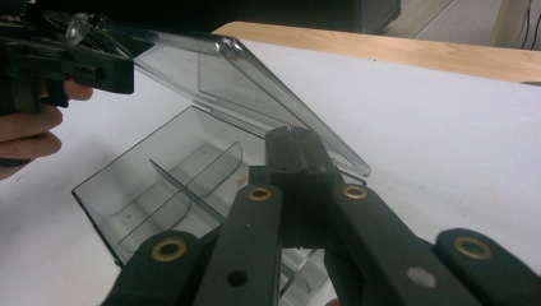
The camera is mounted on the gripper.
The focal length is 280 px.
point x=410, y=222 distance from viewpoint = 18.1 cm
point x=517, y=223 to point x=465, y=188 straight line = 3.3 cm
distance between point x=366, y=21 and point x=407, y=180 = 152.0 cm
